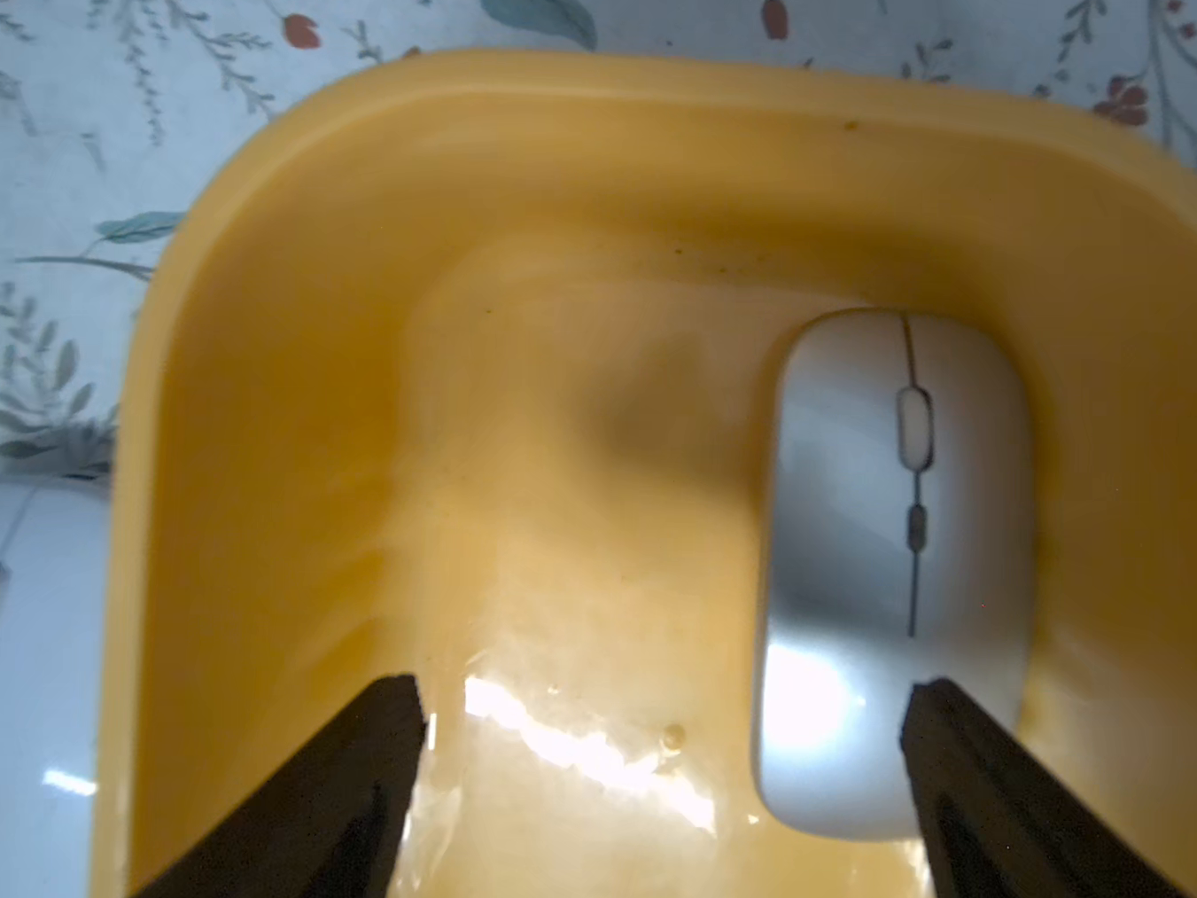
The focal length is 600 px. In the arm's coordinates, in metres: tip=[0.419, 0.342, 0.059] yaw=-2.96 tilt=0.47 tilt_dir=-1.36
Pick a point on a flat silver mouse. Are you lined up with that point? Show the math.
Flat silver mouse: at (892, 550)
Going straight down, the gripper lands at: (676, 599)
Offset right in the picture ≈ 0.043 m
Offset up in the picture ≈ 0.018 m
Picture right, in the arm's axes = (cos(yaw), sin(yaw)) = (cos(-2.96), sin(-2.96)) = (-0.984, -0.181)
Picture up, in the arm's axes = (-sin(yaw), cos(yaw)) = (0.181, -0.984)
Move = offset right × picture right + offset up × picture up = 0.043 × (-0.984, -0.181) + 0.018 × (0.181, -0.984) = (-0.039, -0.025) m
New position = tip + move = (0.419, 0.342) + (-0.039, -0.025) = (0.380, 0.317) m
Length of the move = √((-0.039)² + (-0.025)²) = 0.046 m
Lined up (within 0.02 m)? 0.046 ≥ 0.02, so no
